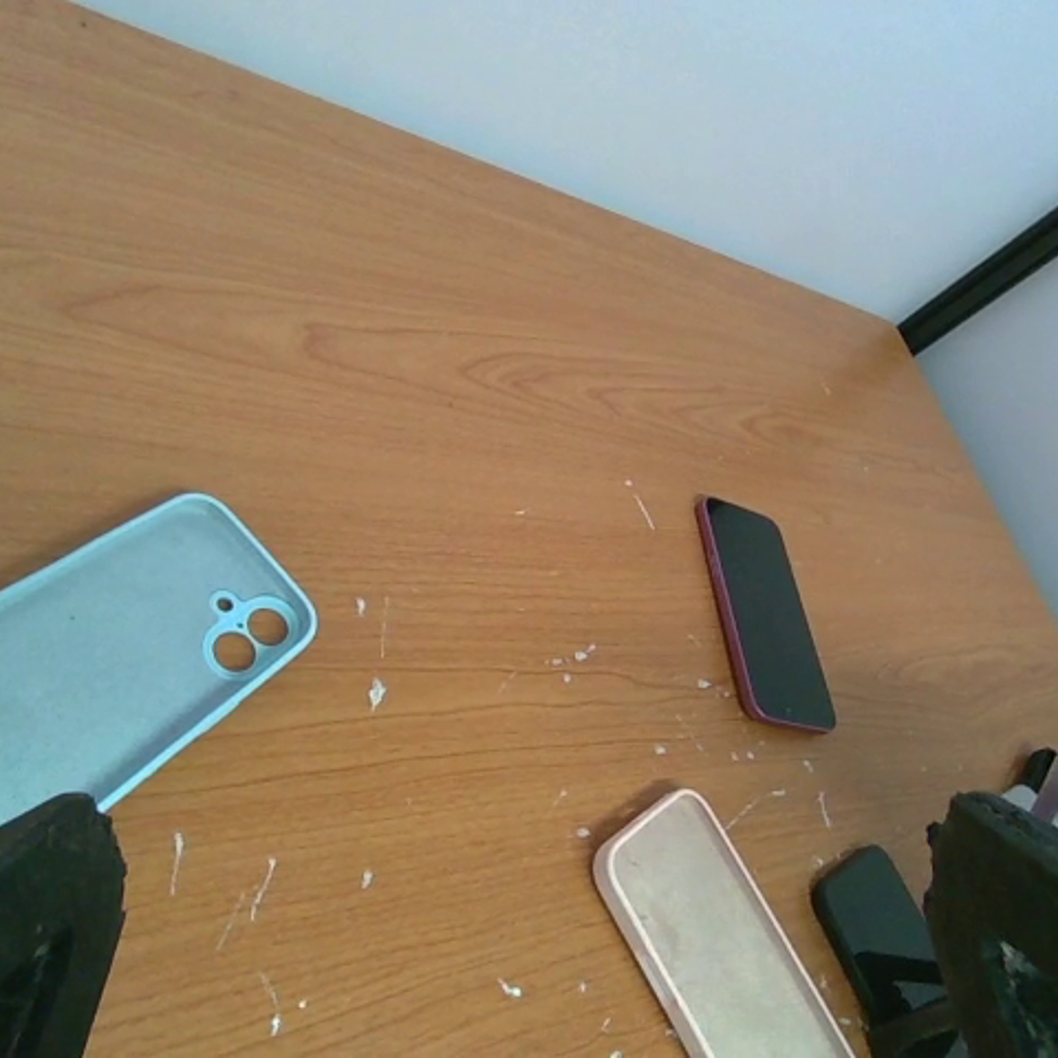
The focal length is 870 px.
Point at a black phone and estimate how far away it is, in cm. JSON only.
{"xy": [779, 677], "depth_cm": 48.4}
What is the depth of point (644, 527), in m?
0.495
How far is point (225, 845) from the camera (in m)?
0.287
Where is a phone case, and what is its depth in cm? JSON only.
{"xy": [80, 677], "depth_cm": 28.4}
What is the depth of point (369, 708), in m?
0.341
